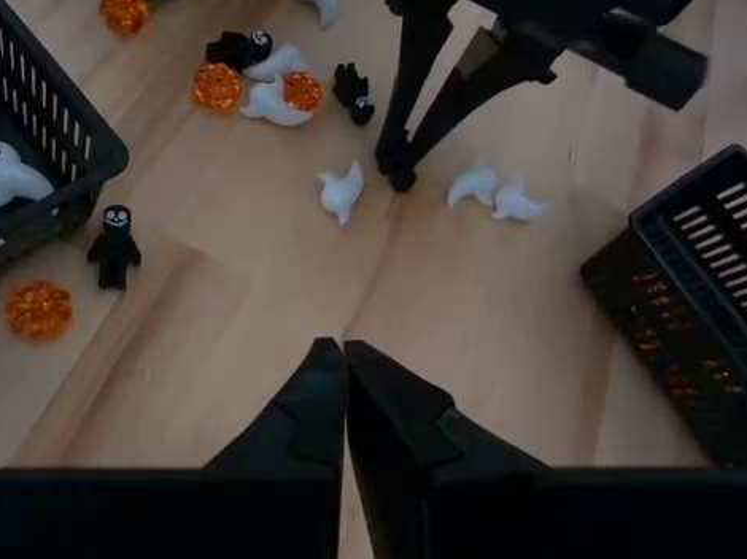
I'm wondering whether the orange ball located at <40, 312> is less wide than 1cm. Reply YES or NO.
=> NO
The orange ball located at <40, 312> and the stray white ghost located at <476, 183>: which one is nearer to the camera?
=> orange ball
